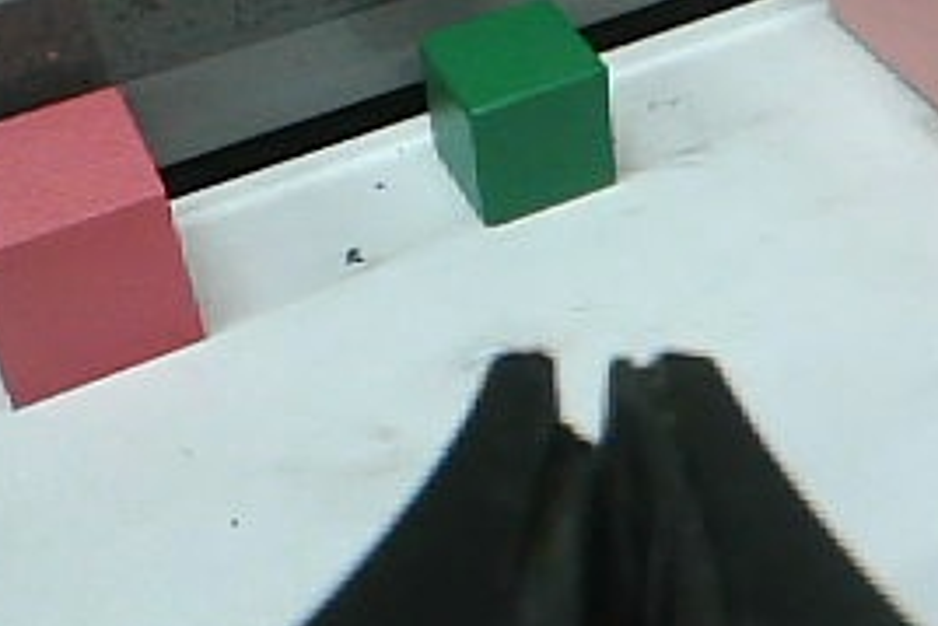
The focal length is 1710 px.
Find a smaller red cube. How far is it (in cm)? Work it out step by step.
Position in the image: (47, 197)
Edges: (23, 115), (108, 371)
Size in the image = √((108 − 23)² + (371 − 115)²) = 270 px
Physical size ≈ 8.2 cm
Distance = focal length × physical size ÷ size in the image = 1710 × 8.2 ÷ 270 = 51.9 cm
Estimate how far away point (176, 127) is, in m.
0.574
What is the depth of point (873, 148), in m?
0.582
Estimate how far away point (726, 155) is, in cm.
58.4
